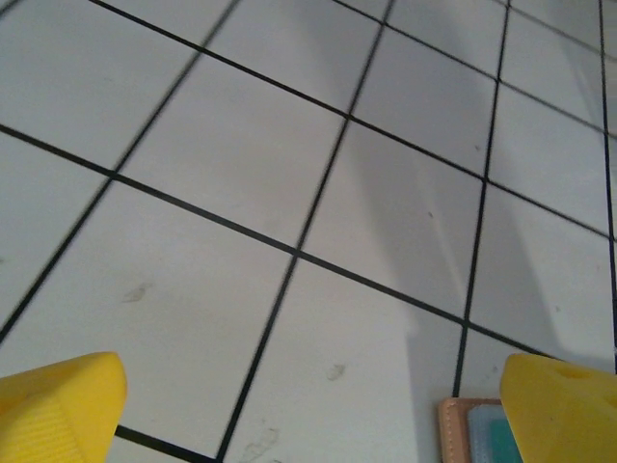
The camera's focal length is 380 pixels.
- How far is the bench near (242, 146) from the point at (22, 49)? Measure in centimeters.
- I'd say 12.7 centimeters.
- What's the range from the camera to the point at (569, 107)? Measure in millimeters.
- The camera is 304 millimeters from the point at (569, 107).
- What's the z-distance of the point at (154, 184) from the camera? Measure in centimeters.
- It's about 19.2 centimeters away.
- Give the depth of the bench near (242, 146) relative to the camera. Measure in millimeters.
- Roughly 214 millimeters.
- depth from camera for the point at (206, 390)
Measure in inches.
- That's 6.4 inches.
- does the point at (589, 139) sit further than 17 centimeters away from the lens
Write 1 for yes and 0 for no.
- 1
